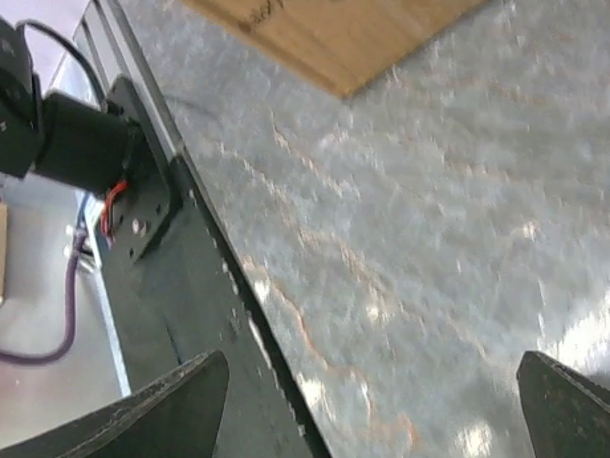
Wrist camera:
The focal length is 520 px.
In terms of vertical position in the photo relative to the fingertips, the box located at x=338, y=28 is further up.
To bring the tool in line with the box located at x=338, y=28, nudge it left.
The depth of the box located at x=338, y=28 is 0.22 meters.
